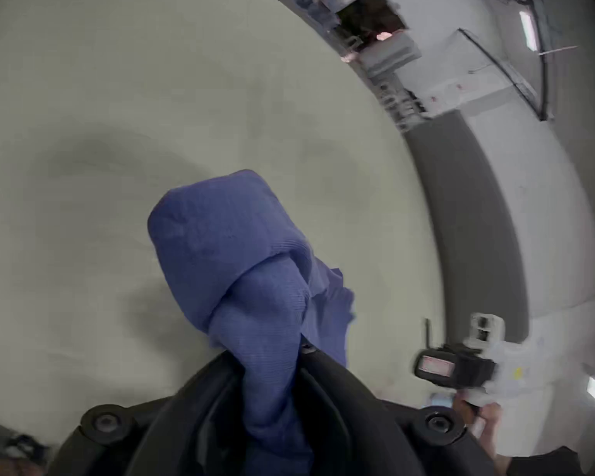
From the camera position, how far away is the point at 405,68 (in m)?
5.313

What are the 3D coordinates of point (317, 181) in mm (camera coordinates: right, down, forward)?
(36, -98, 372)

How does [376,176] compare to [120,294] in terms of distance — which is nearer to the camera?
[120,294]

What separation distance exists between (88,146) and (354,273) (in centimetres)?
41.9

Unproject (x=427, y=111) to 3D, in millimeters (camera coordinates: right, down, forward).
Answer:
(4557, -4254, 5966)

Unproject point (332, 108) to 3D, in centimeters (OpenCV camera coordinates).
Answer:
(10.5, -35.5, 54.0)

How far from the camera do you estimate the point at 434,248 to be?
3.685ft

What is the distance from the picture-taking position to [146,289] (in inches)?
5.83

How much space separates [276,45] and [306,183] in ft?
1.428

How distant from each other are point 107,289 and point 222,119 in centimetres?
24.0

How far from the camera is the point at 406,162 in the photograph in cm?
115.6

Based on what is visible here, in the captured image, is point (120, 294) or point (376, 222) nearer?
point (120, 294)

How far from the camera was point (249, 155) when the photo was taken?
0.270 m

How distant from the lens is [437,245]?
111.2cm

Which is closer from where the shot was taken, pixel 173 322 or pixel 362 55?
pixel 173 322

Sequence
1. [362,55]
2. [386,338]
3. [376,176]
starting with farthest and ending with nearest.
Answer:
1. [362,55]
2. [376,176]
3. [386,338]

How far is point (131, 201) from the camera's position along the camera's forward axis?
6.02 inches

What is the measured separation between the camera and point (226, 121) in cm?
25.4

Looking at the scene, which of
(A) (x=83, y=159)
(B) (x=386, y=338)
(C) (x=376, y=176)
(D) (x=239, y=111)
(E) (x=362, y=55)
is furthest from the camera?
(E) (x=362, y=55)

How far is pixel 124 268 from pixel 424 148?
1654mm

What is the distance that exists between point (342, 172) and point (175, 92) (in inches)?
13.81

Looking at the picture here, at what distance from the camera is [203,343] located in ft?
0.567

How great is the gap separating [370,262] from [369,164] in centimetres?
32.4
